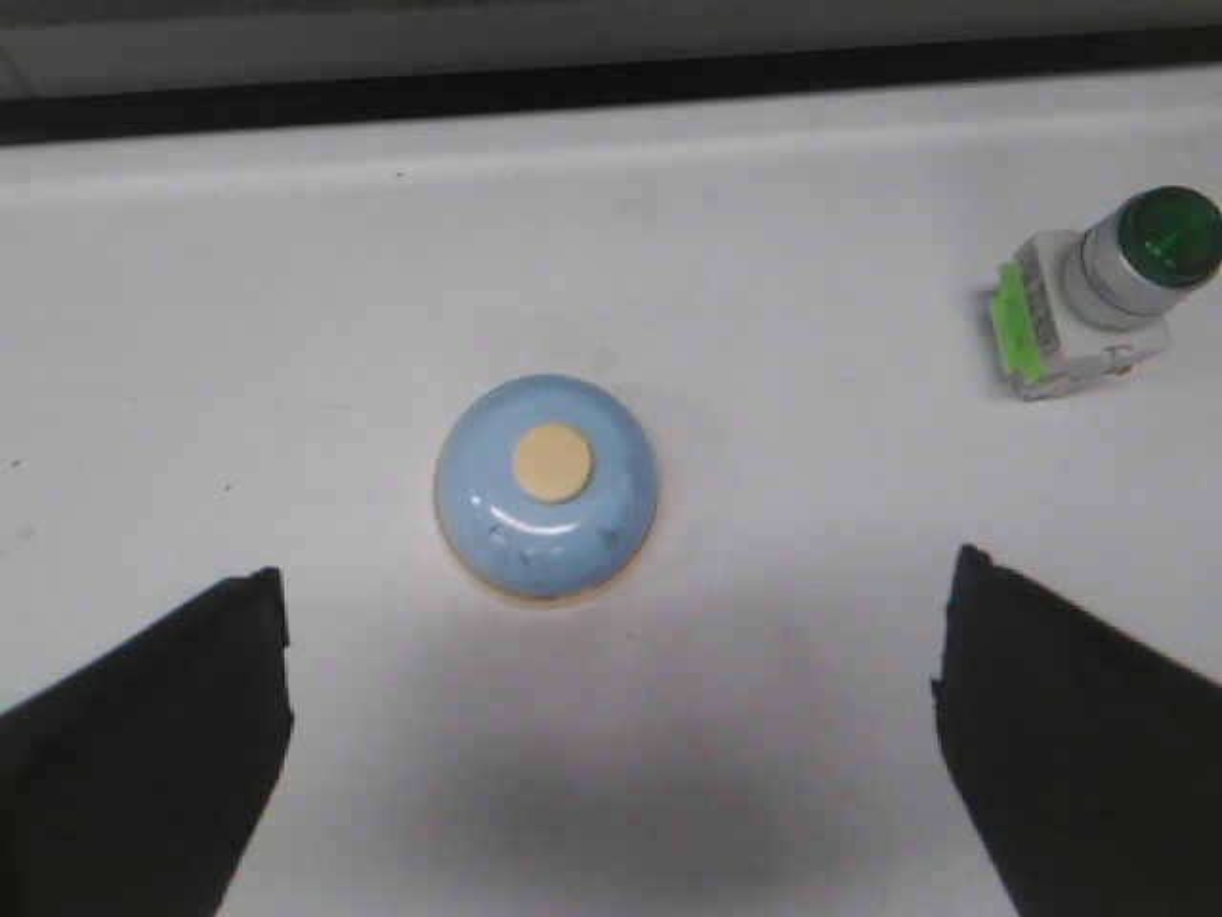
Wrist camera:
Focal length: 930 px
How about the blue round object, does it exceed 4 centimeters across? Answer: Yes.
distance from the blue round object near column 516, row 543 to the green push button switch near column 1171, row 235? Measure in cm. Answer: The real-world distance between the blue round object near column 516, row 543 and the green push button switch near column 1171, row 235 is approximately 17.1 centimeters.
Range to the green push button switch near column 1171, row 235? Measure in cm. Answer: From the lens, the green push button switch near column 1171, row 235 is about 21.9 centimeters away.
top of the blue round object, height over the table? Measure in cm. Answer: The top of the blue round object is 3.3 centimeters above the table.
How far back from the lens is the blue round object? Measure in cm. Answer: The camera is separated from the blue round object by 23.3 centimeters.
